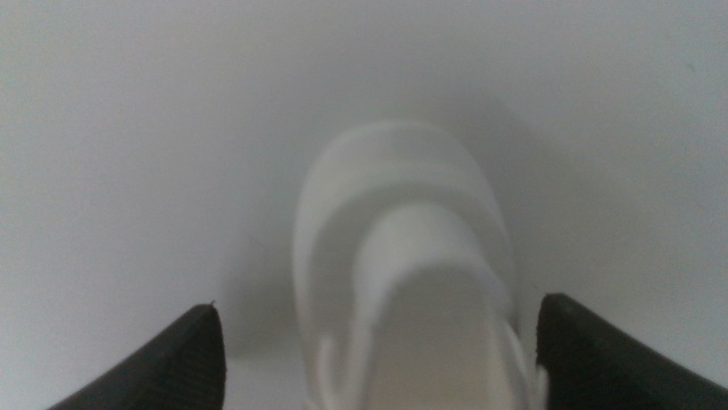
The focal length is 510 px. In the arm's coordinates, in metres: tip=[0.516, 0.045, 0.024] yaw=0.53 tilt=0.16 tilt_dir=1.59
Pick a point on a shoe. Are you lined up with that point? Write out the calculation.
Shoe: at (404, 286)
Where the gripper would land: (385, 329)
Offset right in the picture ~ 0.005 m
Offset up in the picture ~ 0.010 m
Picture right, in the arm's axes = (cos(yaw), sin(yaw)) = (cos(0.53), sin(0.53)) = (0.863, 0.506)
Picture up, in the arm's axes = (-sin(yaw), cos(yaw)) = (-0.506, 0.863)
Move = offset right * picture right + offset up * picture up = 0.005 * (0.863, 0.506) + 0.010 * (-0.506, 0.863) = (-0.001, 0.011) m
New position = tip + move = (0.516, 0.045) + (-0.001, 0.011) = (0.515, 0.056) m
Length of the move = sqrt((-0.001)**2 + 0.011**2) = 0.011 m
Lined up (within 0.02 m)? 0.011 < 0.02, so yes
